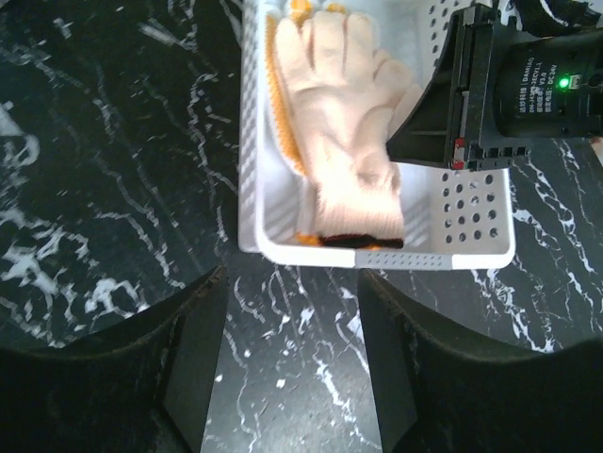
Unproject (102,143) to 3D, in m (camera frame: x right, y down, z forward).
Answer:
(-0.140, -0.062, 0.267)

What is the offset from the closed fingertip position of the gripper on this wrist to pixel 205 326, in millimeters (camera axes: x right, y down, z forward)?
(-26, 11, -37)

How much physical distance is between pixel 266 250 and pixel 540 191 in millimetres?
381

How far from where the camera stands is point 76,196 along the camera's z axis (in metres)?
0.26

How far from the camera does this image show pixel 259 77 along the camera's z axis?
0.23 m

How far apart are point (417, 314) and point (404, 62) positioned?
354mm

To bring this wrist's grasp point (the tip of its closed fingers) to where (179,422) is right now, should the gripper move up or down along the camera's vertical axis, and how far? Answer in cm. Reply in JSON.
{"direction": "down", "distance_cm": 2.8}

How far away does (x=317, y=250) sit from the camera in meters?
0.22

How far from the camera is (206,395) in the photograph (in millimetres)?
116

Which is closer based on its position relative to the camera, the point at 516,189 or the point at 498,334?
the point at 498,334

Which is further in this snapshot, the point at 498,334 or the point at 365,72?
the point at 498,334

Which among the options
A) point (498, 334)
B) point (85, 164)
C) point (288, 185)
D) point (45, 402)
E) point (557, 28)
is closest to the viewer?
point (45, 402)

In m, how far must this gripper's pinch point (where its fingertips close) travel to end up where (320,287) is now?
0.17

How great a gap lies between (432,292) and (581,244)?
0.783 feet

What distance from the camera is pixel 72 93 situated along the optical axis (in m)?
0.26

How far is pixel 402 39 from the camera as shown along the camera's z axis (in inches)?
15.08

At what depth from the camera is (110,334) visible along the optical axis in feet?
0.26

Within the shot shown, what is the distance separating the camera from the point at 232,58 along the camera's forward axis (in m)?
0.31

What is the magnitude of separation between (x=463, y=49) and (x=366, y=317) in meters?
0.19

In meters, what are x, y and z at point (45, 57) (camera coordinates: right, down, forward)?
(-0.178, -0.124, 0.262)

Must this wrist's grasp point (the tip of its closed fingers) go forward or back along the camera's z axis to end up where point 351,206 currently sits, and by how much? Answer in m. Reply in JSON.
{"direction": "forward", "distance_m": 0.131}

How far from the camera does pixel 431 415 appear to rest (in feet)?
0.23

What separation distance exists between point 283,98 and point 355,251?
0.15 meters

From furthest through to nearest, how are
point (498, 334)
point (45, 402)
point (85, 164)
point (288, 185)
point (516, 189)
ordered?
point (516, 189), point (498, 334), point (288, 185), point (85, 164), point (45, 402)

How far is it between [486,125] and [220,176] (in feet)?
0.63

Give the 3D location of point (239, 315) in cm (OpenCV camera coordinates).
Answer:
(-4.2, 6.6, 28.4)
